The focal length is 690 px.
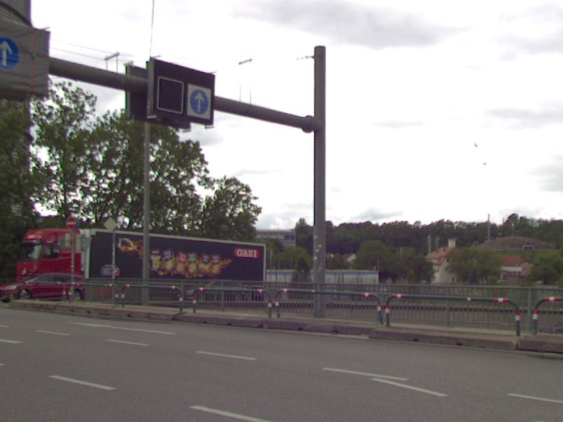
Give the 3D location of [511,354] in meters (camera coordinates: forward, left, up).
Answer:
(12.41, -4.23, -2.55)

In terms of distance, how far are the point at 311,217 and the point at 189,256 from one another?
24213mm

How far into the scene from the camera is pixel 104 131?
50.8m

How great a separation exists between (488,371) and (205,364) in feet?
15.2

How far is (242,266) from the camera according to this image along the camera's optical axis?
46354mm

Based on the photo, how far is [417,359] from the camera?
12.5 meters

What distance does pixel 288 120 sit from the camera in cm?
1957

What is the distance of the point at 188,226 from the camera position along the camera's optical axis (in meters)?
50.3

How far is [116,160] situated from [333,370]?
1519 inches

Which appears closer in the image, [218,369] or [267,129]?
[218,369]

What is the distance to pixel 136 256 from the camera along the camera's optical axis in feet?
134

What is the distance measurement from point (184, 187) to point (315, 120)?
105 feet

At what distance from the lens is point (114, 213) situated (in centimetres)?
5213

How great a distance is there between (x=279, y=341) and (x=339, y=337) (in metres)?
1.43

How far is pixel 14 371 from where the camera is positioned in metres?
10.7

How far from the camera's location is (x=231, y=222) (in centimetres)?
5333

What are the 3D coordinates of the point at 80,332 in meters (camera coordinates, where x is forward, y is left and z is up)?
(18.54, 5.36, -3.18)

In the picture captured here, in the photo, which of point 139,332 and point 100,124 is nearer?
point 139,332

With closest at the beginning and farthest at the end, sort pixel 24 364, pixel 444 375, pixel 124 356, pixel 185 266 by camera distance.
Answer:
pixel 444 375
pixel 24 364
pixel 124 356
pixel 185 266

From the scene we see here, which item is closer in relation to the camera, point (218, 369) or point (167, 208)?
point (218, 369)

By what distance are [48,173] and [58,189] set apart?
1.41 meters

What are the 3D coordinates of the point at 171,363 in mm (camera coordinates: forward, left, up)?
(11768, 1866, -2535)

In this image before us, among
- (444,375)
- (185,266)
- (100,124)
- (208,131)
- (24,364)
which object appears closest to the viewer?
(444,375)
